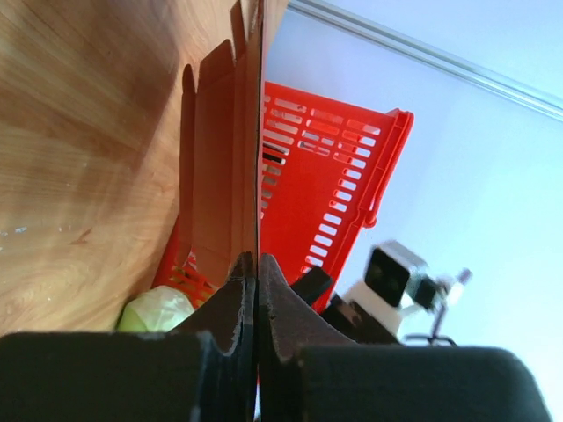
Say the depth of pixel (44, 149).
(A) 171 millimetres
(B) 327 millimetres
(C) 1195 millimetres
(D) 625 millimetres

A

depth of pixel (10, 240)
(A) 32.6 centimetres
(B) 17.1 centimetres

B

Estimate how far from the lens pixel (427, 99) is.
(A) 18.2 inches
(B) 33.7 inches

B

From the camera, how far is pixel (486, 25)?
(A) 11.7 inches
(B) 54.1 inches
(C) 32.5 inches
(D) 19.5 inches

C

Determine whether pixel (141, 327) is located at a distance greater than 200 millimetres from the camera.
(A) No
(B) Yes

B

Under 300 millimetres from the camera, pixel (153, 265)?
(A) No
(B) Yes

A

